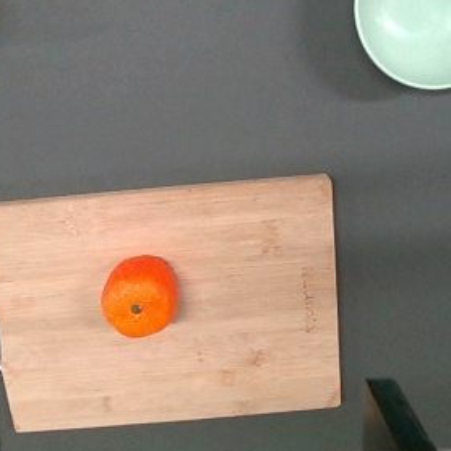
(1) The orange at 137,294: how wide (inches)? Digits only.
Solution: 2.7
(2) How far back from the lens is the orange at 137,294 (inches)? Digits only.
Solution: 21.1
